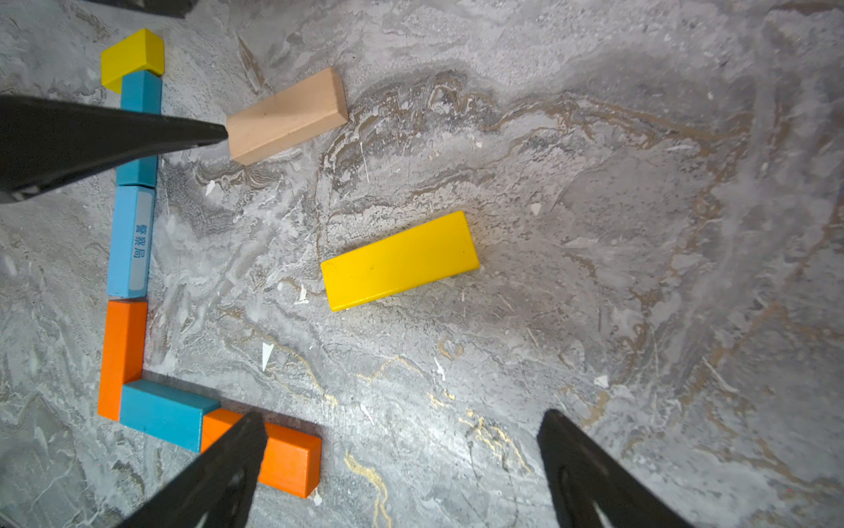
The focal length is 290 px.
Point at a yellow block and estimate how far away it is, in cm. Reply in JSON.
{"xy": [429, 251], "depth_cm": 16.2}
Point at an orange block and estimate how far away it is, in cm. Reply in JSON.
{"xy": [127, 312], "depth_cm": 24.1}
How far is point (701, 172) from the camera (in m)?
0.137
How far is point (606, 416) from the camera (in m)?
0.144
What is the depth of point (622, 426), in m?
0.142
